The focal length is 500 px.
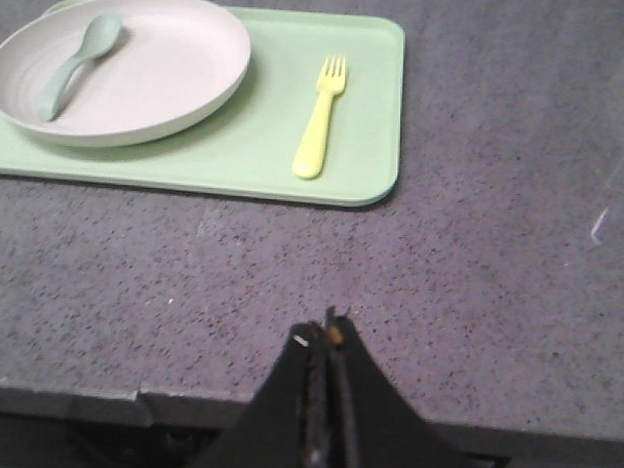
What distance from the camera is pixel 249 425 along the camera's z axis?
0.074 metres

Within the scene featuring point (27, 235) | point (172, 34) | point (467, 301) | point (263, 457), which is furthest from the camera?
point (172, 34)

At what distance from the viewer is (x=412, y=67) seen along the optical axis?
484 mm

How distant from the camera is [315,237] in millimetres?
347

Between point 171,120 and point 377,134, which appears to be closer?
point 171,120

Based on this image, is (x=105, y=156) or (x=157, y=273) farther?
(x=105, y=156)

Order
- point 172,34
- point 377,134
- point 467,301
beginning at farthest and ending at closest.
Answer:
point 172,34 → point 377,134 → point 467,301

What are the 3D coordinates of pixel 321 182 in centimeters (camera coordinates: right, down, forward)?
(0.7, -3.9, 38.0)

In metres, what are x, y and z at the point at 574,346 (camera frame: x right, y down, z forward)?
(0.150, 0.064, 0.293)

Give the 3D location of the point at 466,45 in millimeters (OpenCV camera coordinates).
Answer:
(156, -190, 509)

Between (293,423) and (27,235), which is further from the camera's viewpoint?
(27,235)

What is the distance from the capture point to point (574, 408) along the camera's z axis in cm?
26.9

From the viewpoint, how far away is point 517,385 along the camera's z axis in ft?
0.913

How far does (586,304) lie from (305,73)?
0.309 m

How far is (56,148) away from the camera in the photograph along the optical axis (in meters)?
0.405

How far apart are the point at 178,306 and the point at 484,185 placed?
236 mm

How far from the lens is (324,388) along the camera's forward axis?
9.4 cm

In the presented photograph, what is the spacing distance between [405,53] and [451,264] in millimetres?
260

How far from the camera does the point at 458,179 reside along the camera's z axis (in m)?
0.383

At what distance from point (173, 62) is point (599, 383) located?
0.436m

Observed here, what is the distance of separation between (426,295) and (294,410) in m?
0.250

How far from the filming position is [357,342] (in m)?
0.101
